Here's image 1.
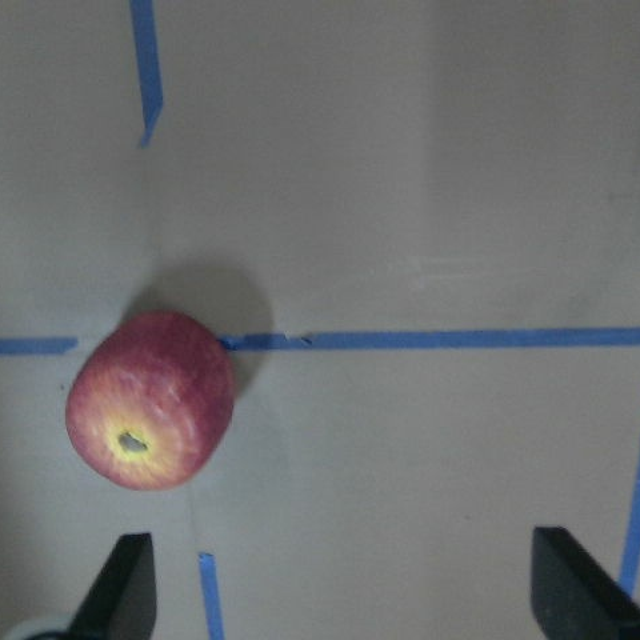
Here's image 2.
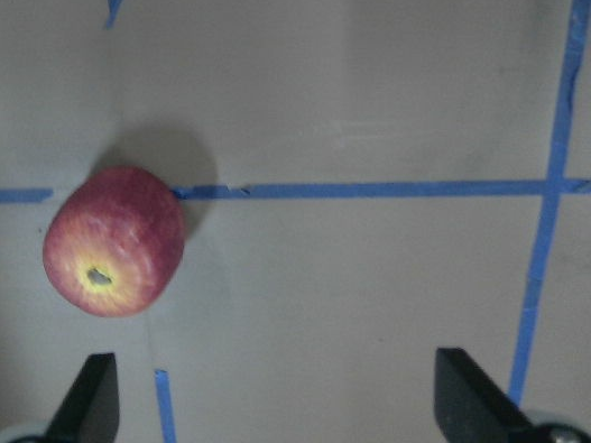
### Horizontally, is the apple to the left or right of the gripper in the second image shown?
left

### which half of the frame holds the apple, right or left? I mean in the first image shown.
left

